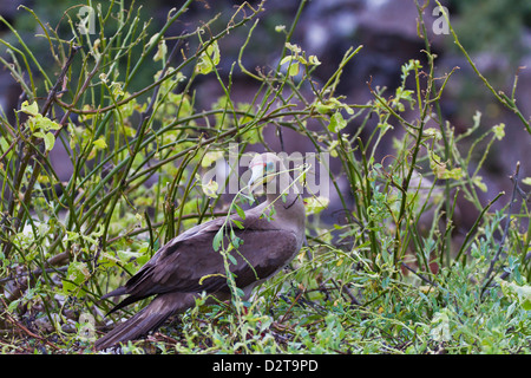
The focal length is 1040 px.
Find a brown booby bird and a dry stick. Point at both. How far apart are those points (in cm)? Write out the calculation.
Brown booby bird: at (207, 262), depth: about 216.8 cm
Dry stick: at (505, 230), depth: about 220.3 cm
Difference across the image: about 63.3 cm
Depth difference = 220.3 - 216.8 = 3.5 cm
Distance = sqrt(difference across the image^2 + depth difference^2) = sqrt(63.3^2 + 3.5^2) = 63.4 cm
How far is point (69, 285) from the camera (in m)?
2.163
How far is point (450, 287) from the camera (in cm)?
208.1
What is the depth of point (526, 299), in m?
1.935
